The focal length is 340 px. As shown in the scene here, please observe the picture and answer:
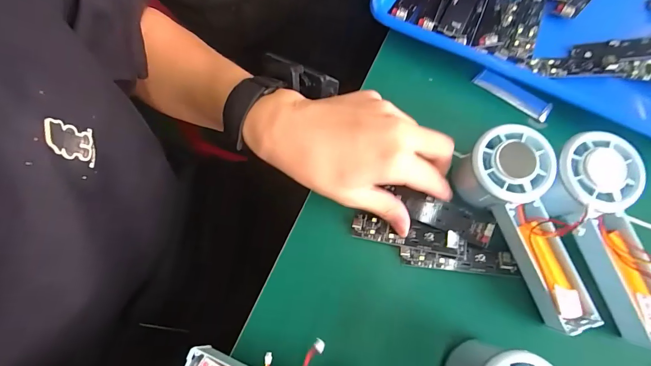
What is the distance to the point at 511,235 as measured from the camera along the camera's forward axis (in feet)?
0.894

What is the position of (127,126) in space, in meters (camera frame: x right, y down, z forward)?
(-0.153, -0.044, 0.264)

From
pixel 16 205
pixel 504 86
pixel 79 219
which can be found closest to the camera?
pixel 16 205

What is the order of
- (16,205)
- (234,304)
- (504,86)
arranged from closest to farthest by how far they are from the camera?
(16,205)
(504,86)
(234,304)

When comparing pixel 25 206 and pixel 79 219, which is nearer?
pixel 25 206

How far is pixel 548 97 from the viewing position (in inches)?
12.73

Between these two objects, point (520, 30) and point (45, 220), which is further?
point (520, 30)

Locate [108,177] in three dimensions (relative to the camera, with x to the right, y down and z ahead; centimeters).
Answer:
(-16.1, -0.4, 25.4)

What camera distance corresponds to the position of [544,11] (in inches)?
13.60

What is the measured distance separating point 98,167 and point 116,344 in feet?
0.617

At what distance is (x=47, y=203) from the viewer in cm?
21.3

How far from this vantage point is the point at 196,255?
0.398 m

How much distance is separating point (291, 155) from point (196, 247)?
22.4 cm

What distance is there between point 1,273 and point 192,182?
218 millimetres

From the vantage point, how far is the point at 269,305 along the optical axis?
292mm

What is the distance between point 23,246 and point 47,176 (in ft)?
0.145

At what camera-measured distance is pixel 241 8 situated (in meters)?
0.434

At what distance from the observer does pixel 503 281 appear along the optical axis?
273mm

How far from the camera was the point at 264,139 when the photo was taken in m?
0.247

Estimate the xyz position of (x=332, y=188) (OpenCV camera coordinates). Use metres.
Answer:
(0.005, 0.004, 0.250)

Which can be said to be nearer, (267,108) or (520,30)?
(267,108)

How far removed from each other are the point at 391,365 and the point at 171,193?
26.8 cm

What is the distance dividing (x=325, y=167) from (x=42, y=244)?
0.617 ft
